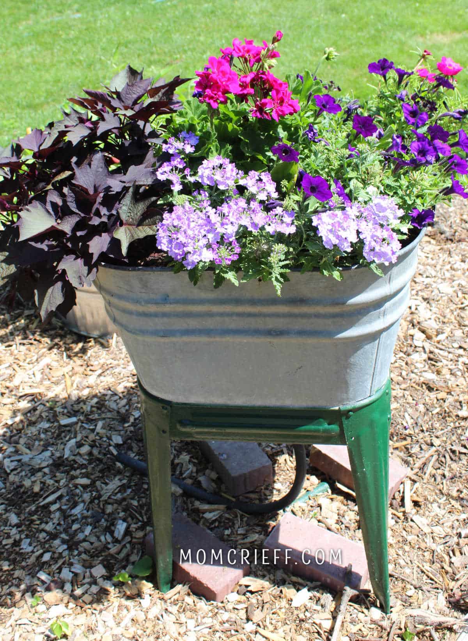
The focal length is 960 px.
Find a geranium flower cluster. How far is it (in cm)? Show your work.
Position in the image: (246, 79)
Edges: (205, 66), (297, 101)
Span in pixels = sqrt((297 - 205)^2 + (101 - 66)^2) = 98 px
Physical span: about 16.4 cm
Depth = focal length * physical span / span in pixels = 960 * 16.4 / 98 = 160.7 cm
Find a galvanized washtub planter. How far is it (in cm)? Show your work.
Position in the image: (259, 332)
Edges: (120, 335), (397, 330)
Span in pixels = sqrt((397 - 120)^2 + (335 - 330)^2) = 277 px
Physical span: about 46.0 cm
Depth = focal length * physical span / span in pixels = 960 * 46.0 / 277 = 159.4 cm
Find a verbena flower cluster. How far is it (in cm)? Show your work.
Position in the image: (222, 219)
Edges: (164, 215), (292, 211)
Span in pixels = sqrt((292 - 164)^2 + (215 - 211)^2) = 128 px
Physical span: about 19.9 cm
Depth = focal length * physical span / span in pixels = 960 * 19.9 / 128 = 149.2 cm
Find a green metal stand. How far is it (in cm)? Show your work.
Position in the image: (277, 428)
Edges: (146, 445), (387, 472)
Span in pixels = sqrt((387 - 146)^2 + (472 - 445)^2) = 243 px
Physical span: about 43.6 cm
Depth = focal length * physical span / span in pixels = 960 * 43.6 / 243 = 172.2 cm
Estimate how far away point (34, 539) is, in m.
2.088
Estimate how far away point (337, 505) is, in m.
2.154
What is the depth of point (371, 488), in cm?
175.0
